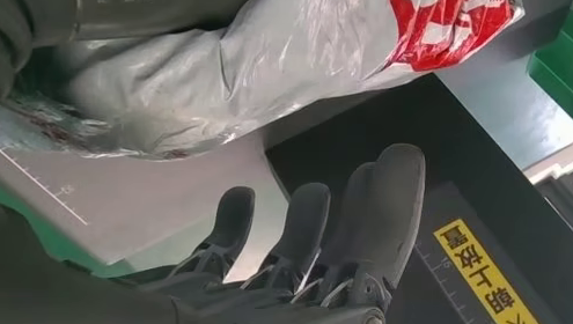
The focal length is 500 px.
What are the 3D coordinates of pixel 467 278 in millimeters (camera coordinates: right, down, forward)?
(81, 52, 213)

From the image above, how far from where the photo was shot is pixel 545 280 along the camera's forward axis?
8.07 inches

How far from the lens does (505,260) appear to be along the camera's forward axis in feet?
0.70

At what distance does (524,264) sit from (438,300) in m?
0.04

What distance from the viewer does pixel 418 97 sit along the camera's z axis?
0.27m

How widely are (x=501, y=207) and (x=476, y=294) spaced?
0.146ft

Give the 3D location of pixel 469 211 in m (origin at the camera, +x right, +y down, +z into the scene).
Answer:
(0.087, 0.023, 0.229)

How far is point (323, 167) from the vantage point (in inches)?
10.20

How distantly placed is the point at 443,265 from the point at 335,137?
0.09 m

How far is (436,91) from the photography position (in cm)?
26.6

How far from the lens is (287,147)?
270 millimetres

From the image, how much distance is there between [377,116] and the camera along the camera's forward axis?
10.48 inches

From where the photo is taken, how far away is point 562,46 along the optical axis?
12.23 inches

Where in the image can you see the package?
(333, 24)
